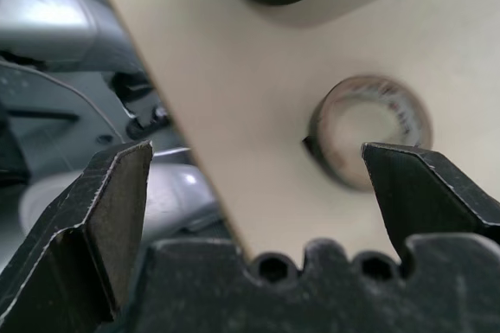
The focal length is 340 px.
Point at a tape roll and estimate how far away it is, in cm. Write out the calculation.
Pixel: (369, 131)
Opposite edges: (319, 163), (413, 94)
Apparent span = sqrt((413 - 319)^2 + (163 - 94)^2) = 117 px
Real span ≈ 5.4 cm
Depth = focal length * real span / apparent span = 340 * 5.4 / 117 = 15.7 cm
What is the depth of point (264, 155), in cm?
16.4
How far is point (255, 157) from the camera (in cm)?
16.4
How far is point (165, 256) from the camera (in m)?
0.052
